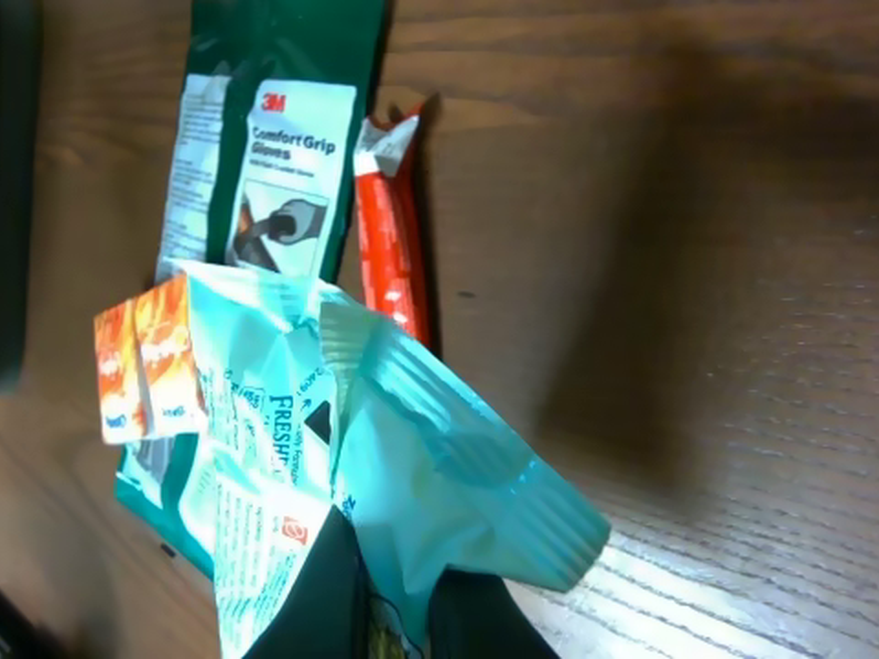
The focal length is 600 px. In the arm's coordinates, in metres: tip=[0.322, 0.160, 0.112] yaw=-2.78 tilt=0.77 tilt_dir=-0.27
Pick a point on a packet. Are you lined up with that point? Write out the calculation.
Packet: pixel (376, 440)
Going straight down, the gripper lands at: (625, 434)
Error right in the picture ≈ 0.005 m, after correcting for the viewing angle (in raw pixels, the point is left of the landing spot)
Error up in the picture ≈ 0.018 m
Picture right, in the arm's axes = (cos(yaw), sin(yaw)) = (cos(-2.78), sin(-2.78)) = (-0.935, -0.354)
Picture up, in the arm's axes = (-sin(yaw), cos(yaw)) = (0.354, -0.935)
Move = error right × picture right + error up × picture up = 0.005 × (-0.935, -0.354) + 0.018 × (0.354, -0.935) = (0.002, -0.019) m
Goal = tip + move = (0.322, 0.160) + (0.002, -0.019) = (0.324, 0.141) m
Length of the move = √(0.002² + (-0.019)²) = 0.019 m
Lined up (within 0.02 m)? 0.019 < 0.02, so yes
